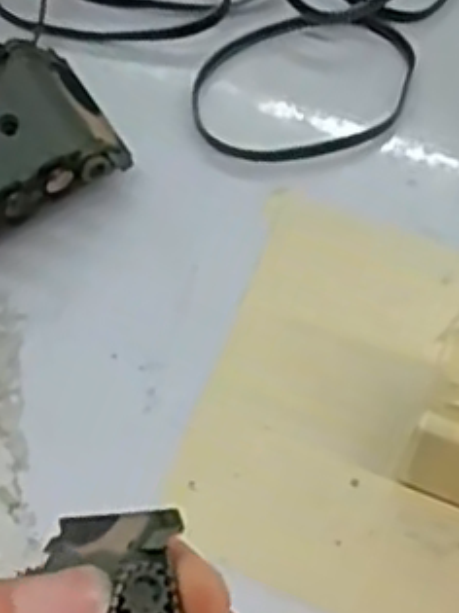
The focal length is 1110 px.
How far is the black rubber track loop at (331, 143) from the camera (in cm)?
32.5
